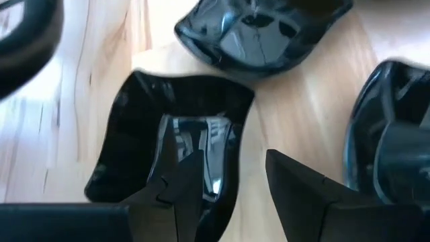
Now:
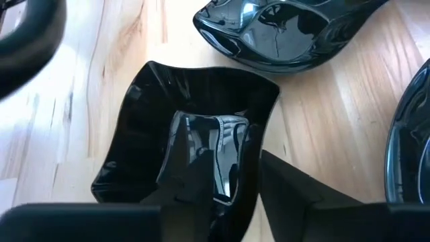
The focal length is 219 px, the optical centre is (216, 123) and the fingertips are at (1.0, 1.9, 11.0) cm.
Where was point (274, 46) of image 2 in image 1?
[251, 52]
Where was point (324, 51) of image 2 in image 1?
[294, 57]
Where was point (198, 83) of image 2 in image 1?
[182, 90]
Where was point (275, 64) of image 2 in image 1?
[251, 69]
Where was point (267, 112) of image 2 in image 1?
[244, 114]
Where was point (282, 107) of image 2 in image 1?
[258, 108]
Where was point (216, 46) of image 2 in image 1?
[197, 54]
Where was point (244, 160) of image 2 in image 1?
[228, 158]
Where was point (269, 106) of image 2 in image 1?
[245, 108]
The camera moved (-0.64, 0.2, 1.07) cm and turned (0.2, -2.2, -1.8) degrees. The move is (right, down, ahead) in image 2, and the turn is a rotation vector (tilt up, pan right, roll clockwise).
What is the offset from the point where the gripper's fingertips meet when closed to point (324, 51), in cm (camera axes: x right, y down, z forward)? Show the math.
Match in image 1: (294, 57)
Lens distortion: small
Corrected for the turn = (294, 57) rotated by (-0.2, 2.2, 1.8) degrees = (306, 60)
Shift in x = 306 - 324 = -18 px
Pixels from centre = 306 - 216 = 90 px
Depth = (focal length * move right - pixels from centre * move ahead) / shift = (219 * (-0.64) - 90 * 1.07) / (-18) = (-140.16 - 96.3) / (-18) = -236.46 / (-18) = 13.1 cm
Right of the camera = (x - centre x) * depth / focal length = (324 - 216) * 13.1 / 219 = 6.5 cm
Down from the camera = (y - centre y) * depth / focal length = (51 - 123) * 13.1 / 219 = -4.3 cm
Offset = (right, down, depth) - fingertips = (6.5, -4.3, 13.1) - (1.0, 1.9, 11.0) = (5.5, -6.2, 2.1) cm
Between the fingers? no
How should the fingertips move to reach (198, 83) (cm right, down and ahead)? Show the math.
Match in image 1: (182, 90)
Lens distortion: small
Corrected for the turn = (182, 90) rotated by (-0.2, 2.2, 1.8) degrees = (192, 90)
Shift in y = 90 - 83 = 7 px, too small to triangulate
Depth: about 13.4 cm
Right of the camera = (x - centre x) * depth / focal length = (198 - 216) * 13.4 / 219 = -1.1 cm
Down from the camera = (y - centre y) * depth / focal length = (83 - 123) * 13.4 / 219 = -2.4 cm
Offset = (right, down, depth) - fingertips = (-1.1, -2.4, 13.4) - (1.0, 1.9, 11.0) = (-2.1, -4.3, 2.4) cm
Between the fingers? no
